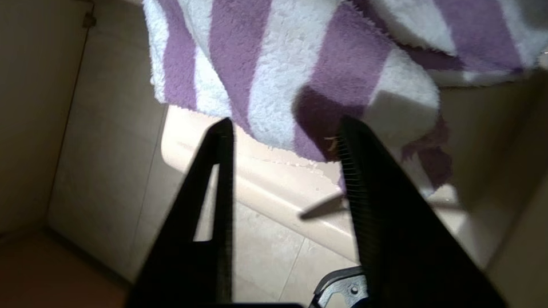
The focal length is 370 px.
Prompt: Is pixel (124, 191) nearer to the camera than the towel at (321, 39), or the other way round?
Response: towel at (321, 39)

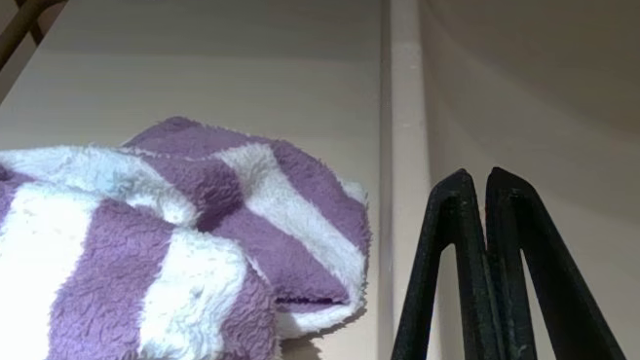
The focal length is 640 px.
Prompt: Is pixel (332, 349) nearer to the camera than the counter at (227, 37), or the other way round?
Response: pixel (332, 349)

